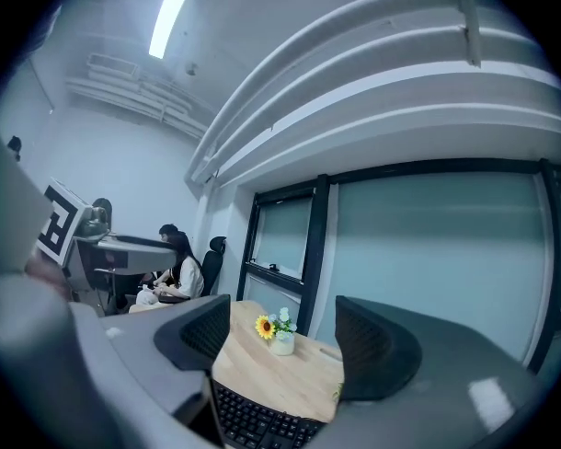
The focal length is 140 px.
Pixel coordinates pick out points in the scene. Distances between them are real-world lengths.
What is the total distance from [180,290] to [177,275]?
15.6cm

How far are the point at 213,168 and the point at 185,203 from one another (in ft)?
3.209

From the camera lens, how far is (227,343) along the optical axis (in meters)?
0.444

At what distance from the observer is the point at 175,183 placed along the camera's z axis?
1.904 m

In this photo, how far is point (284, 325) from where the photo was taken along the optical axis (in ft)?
1.530

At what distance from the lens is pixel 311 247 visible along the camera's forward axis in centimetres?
98.3

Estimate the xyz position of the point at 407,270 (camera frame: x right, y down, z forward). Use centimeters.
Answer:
(71.1, 25.7, 58.7)

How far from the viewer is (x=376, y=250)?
0.748 m

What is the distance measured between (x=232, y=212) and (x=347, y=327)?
1.559 meters

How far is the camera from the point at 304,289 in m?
0.940

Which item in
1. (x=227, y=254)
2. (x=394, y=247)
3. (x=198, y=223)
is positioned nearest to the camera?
(x=394, y=247)

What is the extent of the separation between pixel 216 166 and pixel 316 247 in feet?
4.564

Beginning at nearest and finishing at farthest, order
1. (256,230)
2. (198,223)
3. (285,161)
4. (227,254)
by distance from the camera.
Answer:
(285,161), (227,254), (256,230), (198,223)

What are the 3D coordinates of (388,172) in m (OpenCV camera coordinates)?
(0.689, -0.336, 0.725)

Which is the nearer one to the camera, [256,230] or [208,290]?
[208,290]

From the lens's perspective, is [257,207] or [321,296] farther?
[257,207]

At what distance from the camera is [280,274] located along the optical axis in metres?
1.210

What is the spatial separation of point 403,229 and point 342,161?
1.853 feet

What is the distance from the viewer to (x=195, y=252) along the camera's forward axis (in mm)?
1772

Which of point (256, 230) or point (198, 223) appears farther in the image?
point (198, 223)

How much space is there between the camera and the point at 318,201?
40.59 inches

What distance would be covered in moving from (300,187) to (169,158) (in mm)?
2201

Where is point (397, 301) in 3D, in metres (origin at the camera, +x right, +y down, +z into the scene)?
(0.665, 0.435, 0.582)
